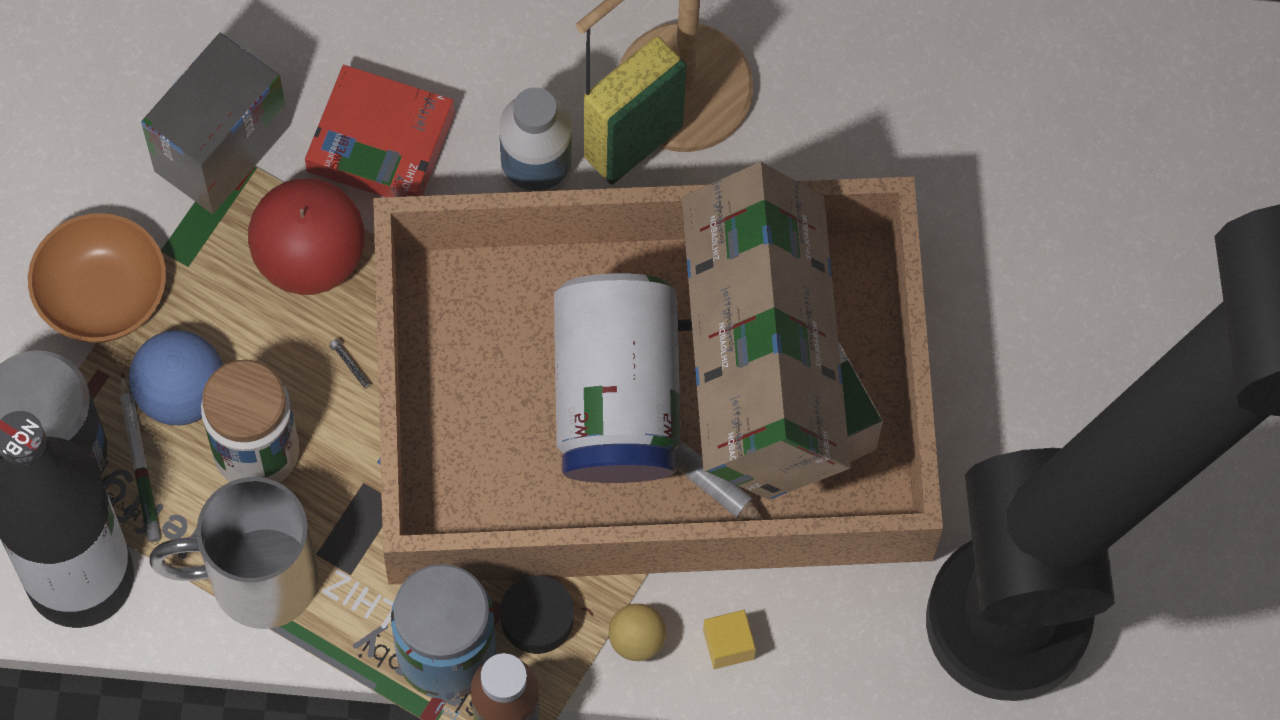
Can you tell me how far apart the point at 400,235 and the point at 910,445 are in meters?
0.391

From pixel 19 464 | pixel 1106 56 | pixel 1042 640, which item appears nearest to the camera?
pixel 19 464

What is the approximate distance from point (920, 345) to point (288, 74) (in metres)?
0.515

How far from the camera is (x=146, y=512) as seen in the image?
2.616 m

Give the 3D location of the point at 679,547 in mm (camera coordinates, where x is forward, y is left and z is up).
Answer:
(2561, -27, -128)

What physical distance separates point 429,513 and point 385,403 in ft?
0.313

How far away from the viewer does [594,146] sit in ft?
8.691

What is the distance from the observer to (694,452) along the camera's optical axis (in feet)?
8.621

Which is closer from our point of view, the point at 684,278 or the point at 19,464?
the point at 19,464

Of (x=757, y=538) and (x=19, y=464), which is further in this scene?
(x=757, y=538)

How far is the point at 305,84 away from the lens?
274.2cm

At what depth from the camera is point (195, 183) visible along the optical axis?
8.747 feet

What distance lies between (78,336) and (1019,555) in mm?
699

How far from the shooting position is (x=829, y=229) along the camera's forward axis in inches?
106.11

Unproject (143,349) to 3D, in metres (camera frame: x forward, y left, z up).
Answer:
(2.608, 0.345, 0.007)

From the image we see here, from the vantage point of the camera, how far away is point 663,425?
2.548 m

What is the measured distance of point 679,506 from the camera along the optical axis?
2629 millimetres
